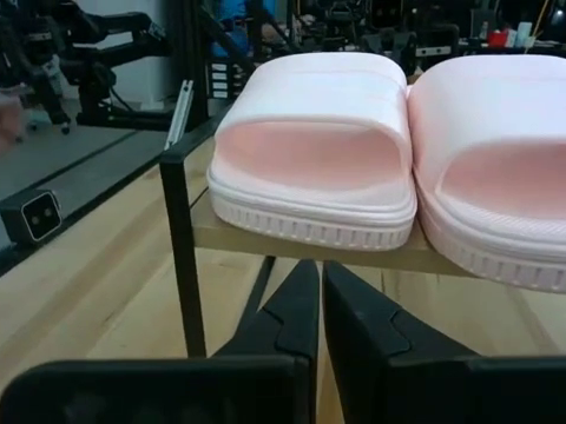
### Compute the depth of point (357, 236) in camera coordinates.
~13.0 centimetres

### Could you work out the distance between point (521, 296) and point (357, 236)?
~30.1 centimetres

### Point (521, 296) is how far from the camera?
~34.8 centimetres

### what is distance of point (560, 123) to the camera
~13.1 centimetres

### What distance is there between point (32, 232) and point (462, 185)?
~41.4 centimetres

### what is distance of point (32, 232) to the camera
~39.7 centimetres

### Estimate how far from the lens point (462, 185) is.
~13.8 centimetres

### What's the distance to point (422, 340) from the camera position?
~6.3 centimetres

